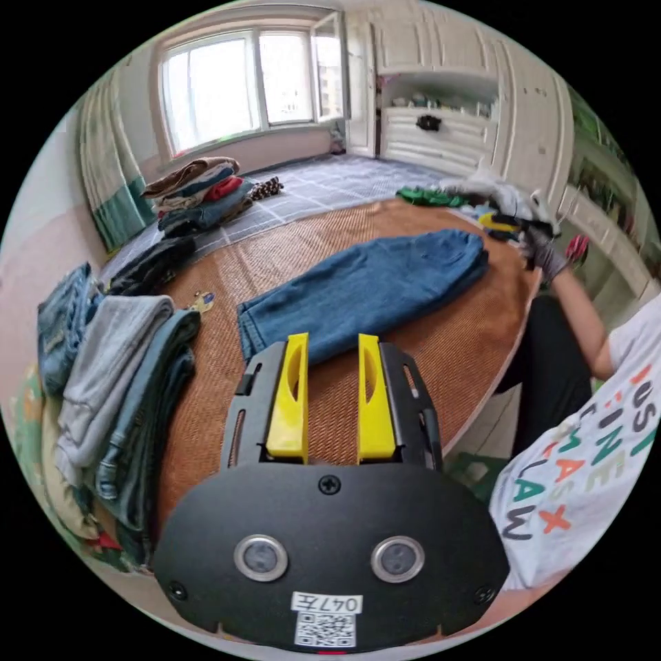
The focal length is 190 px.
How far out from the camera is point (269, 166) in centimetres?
187.7

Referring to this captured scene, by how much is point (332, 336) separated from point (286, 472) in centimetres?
28.0

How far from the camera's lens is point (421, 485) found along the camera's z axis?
4.6 centimetres

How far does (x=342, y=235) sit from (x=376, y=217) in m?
0.242

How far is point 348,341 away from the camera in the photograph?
328 millimetres

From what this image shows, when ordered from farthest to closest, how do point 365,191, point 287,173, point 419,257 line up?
1. point 287,173
2. point 365,191
3. point 419,257

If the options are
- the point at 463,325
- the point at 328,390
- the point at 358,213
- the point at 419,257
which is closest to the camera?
the point at 328,390

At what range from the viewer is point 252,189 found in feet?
3.165

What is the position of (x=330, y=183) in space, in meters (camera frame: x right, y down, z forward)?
(-0.017, -1.131, 1.175)

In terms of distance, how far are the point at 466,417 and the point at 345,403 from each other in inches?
8.88

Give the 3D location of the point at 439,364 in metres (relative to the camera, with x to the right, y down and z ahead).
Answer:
(0.201, 0.053, 0.330)

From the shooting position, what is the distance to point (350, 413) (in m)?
0.282

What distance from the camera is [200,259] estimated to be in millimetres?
594

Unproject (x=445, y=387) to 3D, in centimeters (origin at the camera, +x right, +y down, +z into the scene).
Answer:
(20.2, 9.2, 30.7)

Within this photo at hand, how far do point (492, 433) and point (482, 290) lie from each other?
0.914m

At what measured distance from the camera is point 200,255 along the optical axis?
2.002ft

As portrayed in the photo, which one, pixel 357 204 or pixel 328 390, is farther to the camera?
pixel 357 204

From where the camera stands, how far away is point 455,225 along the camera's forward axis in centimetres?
71.9

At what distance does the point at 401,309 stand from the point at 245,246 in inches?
23.36

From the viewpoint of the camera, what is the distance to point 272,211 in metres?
0.844

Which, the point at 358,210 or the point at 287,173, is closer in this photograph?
the point at 358,210

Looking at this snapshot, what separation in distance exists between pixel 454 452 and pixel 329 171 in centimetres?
240.3

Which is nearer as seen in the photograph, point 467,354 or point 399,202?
point 467,354
